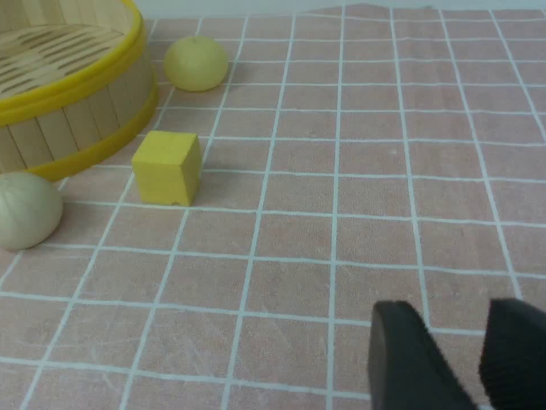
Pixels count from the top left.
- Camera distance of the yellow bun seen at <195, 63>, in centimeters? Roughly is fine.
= 43
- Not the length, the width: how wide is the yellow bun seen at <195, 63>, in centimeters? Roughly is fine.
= 6
